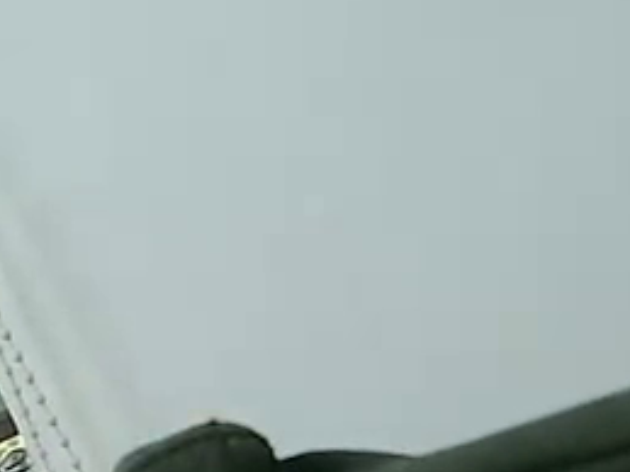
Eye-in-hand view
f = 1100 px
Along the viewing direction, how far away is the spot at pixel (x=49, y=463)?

Close to 24.4 inches.

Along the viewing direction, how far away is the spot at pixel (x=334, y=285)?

Close to 22.8 inches.

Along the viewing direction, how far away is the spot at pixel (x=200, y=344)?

Close to 23.7 inches.

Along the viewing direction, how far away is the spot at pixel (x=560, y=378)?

Close to 21.9 inches.

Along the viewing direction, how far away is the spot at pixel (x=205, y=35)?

Close to 22.8 inches.

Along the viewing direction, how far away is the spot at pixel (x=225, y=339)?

Close to 23.6 inches.

